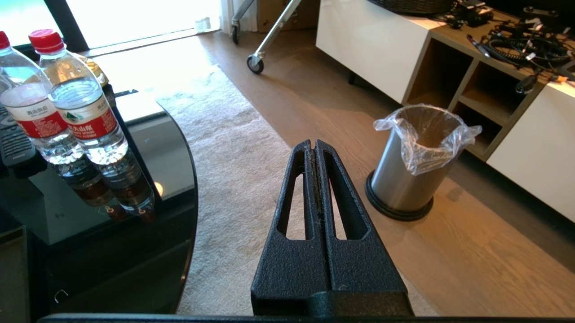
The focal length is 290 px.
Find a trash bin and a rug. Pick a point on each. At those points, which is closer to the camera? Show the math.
Trash bin: pixel (432, 135), depth ≈ 88.3 cm
Rug: pixel (240, 150), depth ≈ 113.9 cm
Comparison: 88.3 < 113.9
Closer: trash bin
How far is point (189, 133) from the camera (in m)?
1.194
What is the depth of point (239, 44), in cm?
176.4
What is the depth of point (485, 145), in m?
0.998
